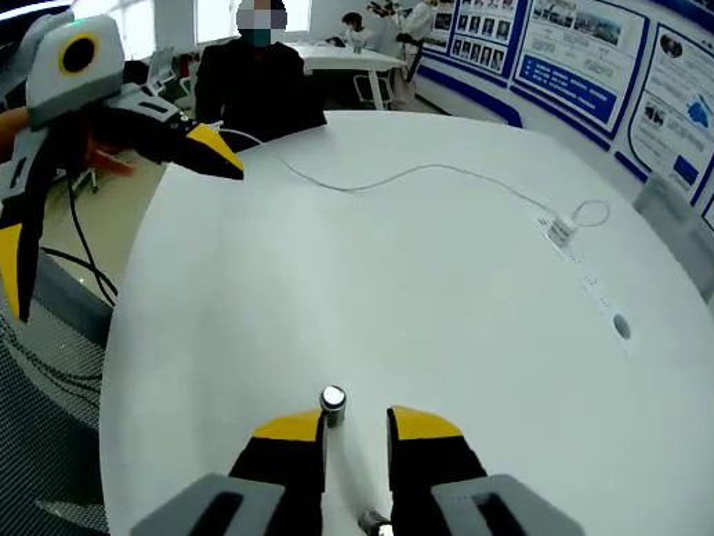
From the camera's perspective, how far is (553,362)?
9.21 inches

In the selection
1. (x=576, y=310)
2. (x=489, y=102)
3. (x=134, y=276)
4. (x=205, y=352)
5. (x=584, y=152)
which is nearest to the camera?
(x=205, y=352)

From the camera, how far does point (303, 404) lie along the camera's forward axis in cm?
19.9

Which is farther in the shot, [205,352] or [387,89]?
[387,89]

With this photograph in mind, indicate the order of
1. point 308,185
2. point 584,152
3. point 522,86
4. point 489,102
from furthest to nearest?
1. point 489,102
2. point 522,86
3. point 584,152
4. point 308,185

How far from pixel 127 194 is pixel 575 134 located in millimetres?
3489

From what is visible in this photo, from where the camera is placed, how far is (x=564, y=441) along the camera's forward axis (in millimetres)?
177

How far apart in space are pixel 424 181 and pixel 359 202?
126 mm

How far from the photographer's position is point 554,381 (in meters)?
0.22

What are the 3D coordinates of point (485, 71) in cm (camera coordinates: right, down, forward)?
(132.6, -205.2, 230.0)

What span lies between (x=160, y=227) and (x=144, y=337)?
16.7cm

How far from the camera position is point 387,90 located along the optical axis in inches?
82.61

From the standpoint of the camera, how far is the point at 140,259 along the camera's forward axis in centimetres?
27.8

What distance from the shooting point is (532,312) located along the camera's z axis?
0.28 meters

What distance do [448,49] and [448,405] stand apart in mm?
3904

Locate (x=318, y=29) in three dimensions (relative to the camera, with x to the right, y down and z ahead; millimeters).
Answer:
(-554, -3404, 3099)

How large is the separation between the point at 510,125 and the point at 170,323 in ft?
9.72

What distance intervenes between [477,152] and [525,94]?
2263 mm

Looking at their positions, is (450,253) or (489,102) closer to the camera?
(450,253)

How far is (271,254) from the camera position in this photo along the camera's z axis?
300 mm

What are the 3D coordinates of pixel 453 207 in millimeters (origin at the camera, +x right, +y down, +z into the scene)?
(137, -86, 392)

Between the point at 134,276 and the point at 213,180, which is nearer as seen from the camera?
the point at 134,276

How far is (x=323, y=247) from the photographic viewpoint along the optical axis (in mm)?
313
